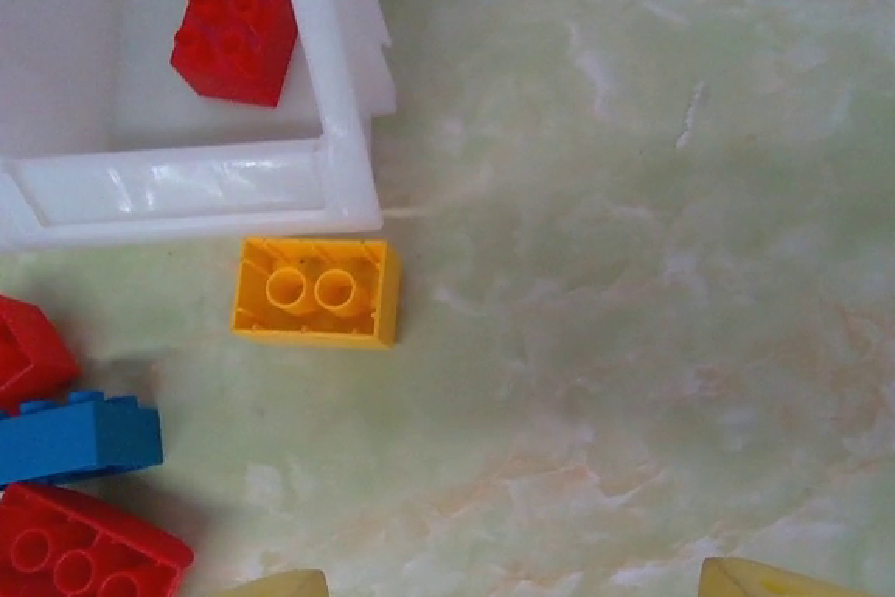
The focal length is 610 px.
If columns are counted from the image's left edge, is the red brick at pixel [87, 557]'s column number minus the small yellow-orange two-stud brick at pixel [317, 293]'s negative or positive?
negative

If only the right half of the picture were kept, would the blue brick at pixel [78, 437] be cropped out?
yes

If the picture were rotated 90 degrees clockwise, would the blue brick at pixel [78, 437] appear above or below the small yellow-orange two-stud brick at pixel [317, 293]?
above

If the red brick at pixel [87, 557] were moved across to the opposite side of the gripper, which way would it go in the image, right or left?
right

